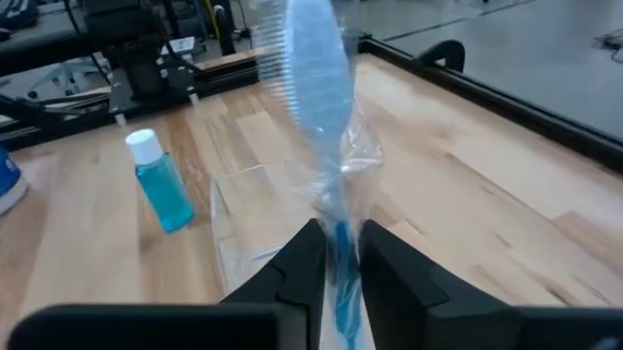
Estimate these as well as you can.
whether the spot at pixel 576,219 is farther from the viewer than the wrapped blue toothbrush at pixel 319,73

yes

